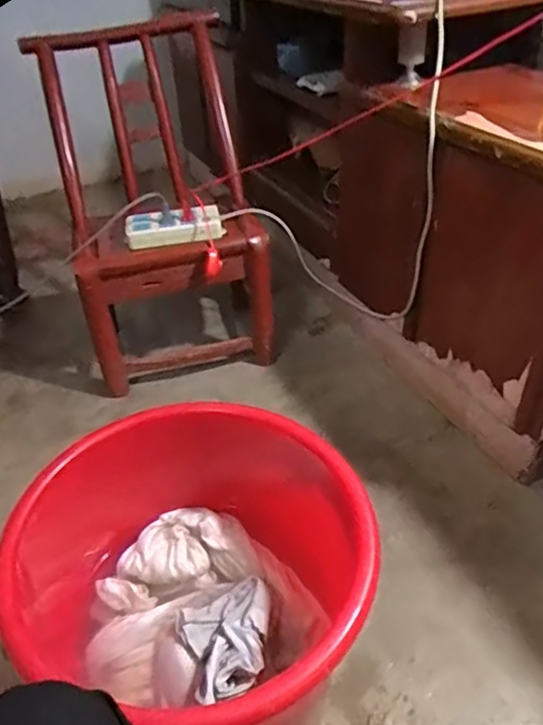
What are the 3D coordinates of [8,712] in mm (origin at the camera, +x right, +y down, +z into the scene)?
(-167, 222, 367)

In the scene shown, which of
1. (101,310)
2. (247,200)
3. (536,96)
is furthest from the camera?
(247,200)

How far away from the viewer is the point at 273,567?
0.714m

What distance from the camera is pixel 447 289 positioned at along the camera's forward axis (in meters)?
1.056

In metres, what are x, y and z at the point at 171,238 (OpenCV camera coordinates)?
(-0.193, -0.238, 1.143)

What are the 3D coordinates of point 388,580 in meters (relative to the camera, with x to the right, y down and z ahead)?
(0.176, 0.328, 0.883)

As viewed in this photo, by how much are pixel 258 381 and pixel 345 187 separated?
0.455 m

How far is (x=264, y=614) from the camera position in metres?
0.647

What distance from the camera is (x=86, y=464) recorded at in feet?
2.513

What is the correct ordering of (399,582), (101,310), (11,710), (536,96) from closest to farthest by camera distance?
(11,710) → (399,582) → (536,96) → (101,310)

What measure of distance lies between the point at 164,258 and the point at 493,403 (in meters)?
0.649

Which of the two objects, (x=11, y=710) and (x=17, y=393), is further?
(x=17, y=393)

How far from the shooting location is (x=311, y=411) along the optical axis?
123.9cm

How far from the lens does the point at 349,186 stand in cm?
127.0

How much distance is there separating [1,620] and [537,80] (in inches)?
43.76

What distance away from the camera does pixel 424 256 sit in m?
1.043

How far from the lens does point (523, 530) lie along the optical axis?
3.091 ft

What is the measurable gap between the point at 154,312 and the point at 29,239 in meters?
0.555

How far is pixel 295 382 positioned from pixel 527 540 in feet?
1.768

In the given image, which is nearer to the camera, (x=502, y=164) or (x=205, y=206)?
(x=502, y=164)

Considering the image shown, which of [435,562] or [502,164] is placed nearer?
[502,164]

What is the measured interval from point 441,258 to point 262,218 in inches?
14.59

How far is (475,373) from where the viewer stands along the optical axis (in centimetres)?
100.6
